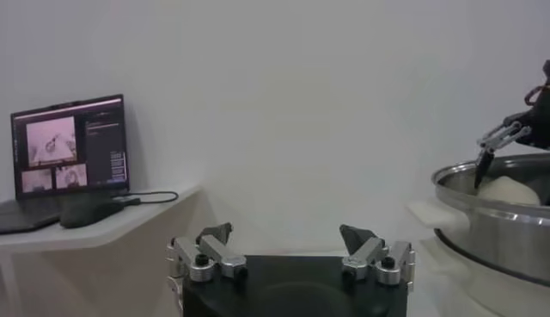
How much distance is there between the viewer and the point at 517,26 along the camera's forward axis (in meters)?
0.581

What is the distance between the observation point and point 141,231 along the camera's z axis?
0.773 metres

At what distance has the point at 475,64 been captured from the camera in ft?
1.974

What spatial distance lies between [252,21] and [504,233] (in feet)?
2.056

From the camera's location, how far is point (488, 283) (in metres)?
0.307

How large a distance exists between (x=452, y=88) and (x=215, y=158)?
0.572 metres

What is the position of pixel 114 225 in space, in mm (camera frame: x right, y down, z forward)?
(-257, 104, 447)

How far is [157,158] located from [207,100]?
20.4 centimetres

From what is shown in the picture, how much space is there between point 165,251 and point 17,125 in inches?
20.52

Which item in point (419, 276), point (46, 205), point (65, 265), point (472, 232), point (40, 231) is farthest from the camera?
point (65, 265)

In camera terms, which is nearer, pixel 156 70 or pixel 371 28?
pixel 371 28

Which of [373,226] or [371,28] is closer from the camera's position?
[371,28]

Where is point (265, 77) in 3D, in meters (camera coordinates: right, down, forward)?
(-0.027, -0.195, 0.678)

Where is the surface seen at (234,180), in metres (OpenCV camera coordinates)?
(-0.107, 0.052, 0.718)

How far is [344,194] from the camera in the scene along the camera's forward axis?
0.680 m

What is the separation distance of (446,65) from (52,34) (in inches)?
39.10

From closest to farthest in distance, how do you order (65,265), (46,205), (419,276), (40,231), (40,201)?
(40,231)
(419,276)
(46,205)
(40,201)
(65,265)

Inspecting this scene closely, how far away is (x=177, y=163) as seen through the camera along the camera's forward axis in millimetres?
735

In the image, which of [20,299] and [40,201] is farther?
[20,299]

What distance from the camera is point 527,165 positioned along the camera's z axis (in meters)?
0.453

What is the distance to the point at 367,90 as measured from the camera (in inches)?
25.37

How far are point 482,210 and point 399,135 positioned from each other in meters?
0.369

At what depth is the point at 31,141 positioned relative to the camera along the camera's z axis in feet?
2.445
